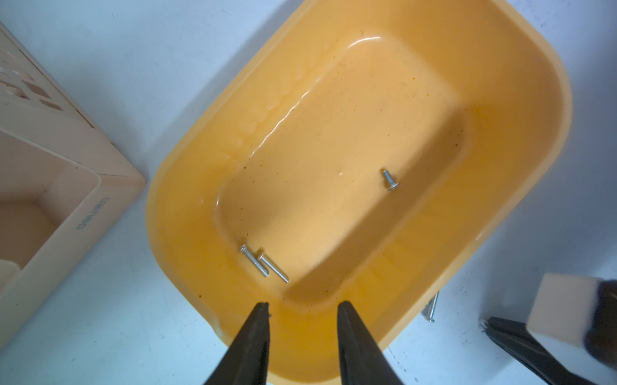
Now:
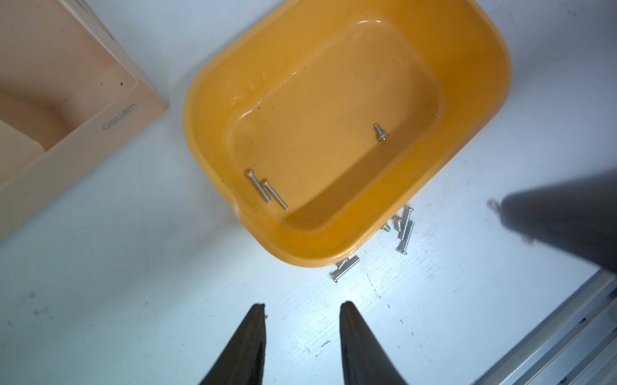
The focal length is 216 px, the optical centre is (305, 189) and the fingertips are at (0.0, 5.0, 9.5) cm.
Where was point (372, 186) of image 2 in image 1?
[385, 245]
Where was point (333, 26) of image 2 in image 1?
[320, 57]
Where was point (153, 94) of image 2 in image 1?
[125, 178]
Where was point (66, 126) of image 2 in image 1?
[49, 220]
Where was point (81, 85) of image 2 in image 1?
[55, 174]
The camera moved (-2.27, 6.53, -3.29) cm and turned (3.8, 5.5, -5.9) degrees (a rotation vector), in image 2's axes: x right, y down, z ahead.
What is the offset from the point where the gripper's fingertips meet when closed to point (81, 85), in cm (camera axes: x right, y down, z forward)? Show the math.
Same point in image 1: (55, 174)
Lens distortion: small
Corrected for the turn = (55, 174) rotated by (-3.8, -5.5, 5.9) degrees = (5, 157)
Shift in x = 5 - 81 = -76 px
Pixels from centre = 5 - 305 = -300 px
Depth = (focal length * move right - pixels from centre * move ahead) / shift = (216 * (-2.27) - (-300) * (-3.29)) / (-76) = (-490.32 - 987) / (-76) = -1477.32 / (-76) = 19.4 cm
Right of the camera: about -20.2 cm
Down from the camera: about -8.9 cm
Offset = (right, down, depth) - fingertips = (-20.2, -8.9, 19.4) - (0.0, 5.0, 9.5) = (-20.2, -13.9, 9.9) cm
Between the fingers? no
